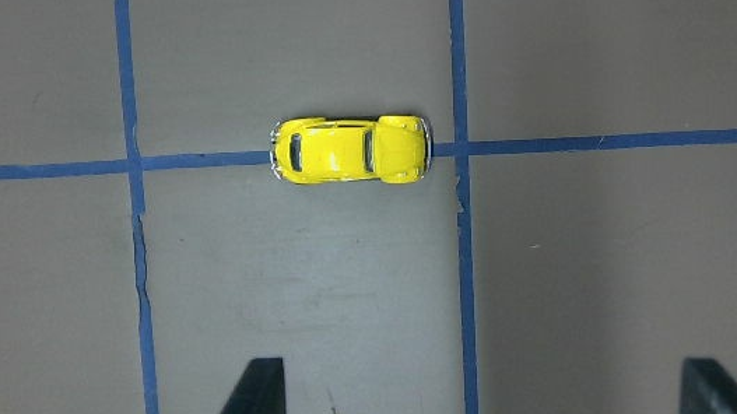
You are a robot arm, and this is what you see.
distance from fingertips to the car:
0.29 m
